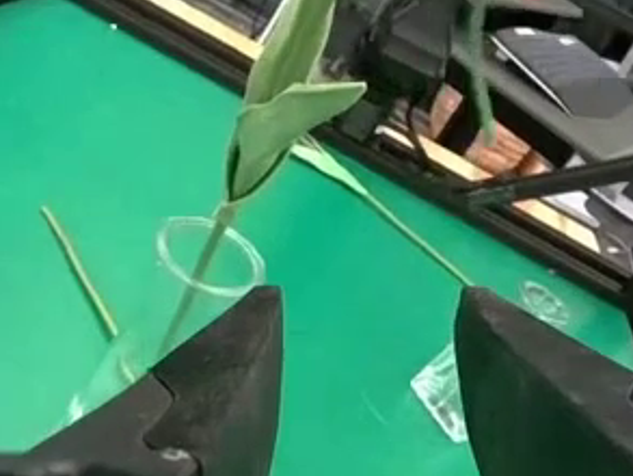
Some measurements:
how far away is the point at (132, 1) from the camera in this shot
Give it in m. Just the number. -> 0.771
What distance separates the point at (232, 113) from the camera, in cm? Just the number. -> 70.4
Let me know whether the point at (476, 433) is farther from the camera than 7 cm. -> Yes
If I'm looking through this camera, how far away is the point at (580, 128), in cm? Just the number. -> 105.0
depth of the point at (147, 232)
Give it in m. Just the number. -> 0.501
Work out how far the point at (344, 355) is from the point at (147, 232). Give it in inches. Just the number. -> 6.5
